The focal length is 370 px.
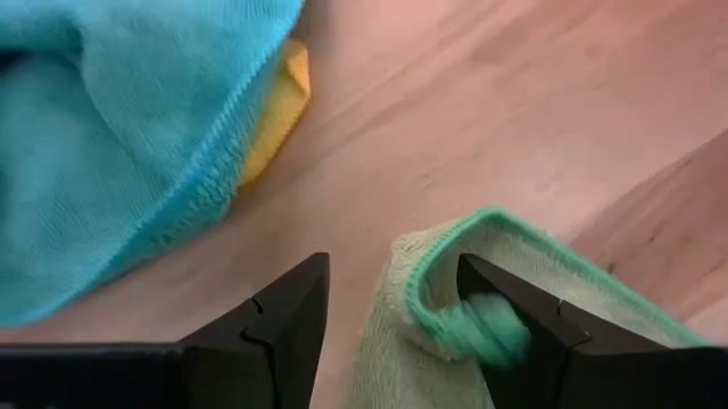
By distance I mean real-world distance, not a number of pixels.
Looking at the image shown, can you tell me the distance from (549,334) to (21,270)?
157 mm

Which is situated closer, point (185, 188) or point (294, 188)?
point (185, 188)

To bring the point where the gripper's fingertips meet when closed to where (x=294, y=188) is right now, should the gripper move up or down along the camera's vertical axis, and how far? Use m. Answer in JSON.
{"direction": "up", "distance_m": 0.026}

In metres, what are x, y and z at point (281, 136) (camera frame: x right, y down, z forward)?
(-0.030, -0.025, 0.129)

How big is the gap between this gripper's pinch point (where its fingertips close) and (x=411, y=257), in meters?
0.015

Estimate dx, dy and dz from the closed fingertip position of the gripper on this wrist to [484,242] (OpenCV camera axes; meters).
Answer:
(0.029, -0.007, 0.014)

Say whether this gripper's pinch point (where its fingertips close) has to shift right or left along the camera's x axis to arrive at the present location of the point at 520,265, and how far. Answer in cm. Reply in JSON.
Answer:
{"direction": "right", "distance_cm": 4.1}

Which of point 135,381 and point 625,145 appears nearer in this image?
point 135,381

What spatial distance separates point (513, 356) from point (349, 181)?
7.7 cm

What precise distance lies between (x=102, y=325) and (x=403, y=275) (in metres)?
0.112

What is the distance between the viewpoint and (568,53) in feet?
0.416

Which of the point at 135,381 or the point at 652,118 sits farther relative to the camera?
the point at 652,118

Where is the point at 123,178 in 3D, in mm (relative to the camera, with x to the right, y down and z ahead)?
(-75, -9, 113)

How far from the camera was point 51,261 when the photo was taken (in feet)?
0.391

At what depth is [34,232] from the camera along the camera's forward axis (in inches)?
4.66

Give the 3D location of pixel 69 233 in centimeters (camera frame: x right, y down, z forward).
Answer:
(-9.5, 0.8, 11.7)

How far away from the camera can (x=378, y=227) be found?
0.128m

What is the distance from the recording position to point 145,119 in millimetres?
105

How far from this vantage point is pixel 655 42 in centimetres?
12.5

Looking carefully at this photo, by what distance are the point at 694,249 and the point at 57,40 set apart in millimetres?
202

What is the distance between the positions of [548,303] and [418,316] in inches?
1.83

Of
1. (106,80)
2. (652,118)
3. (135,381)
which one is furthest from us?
(652,118)

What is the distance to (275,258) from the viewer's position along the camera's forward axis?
13.0 centimetres

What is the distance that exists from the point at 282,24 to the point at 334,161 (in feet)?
0.156

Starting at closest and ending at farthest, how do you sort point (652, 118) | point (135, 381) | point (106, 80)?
point (135, 381) → point (106, 80) → point (652, 118)

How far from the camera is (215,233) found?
133 mm

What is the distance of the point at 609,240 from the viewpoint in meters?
0.121
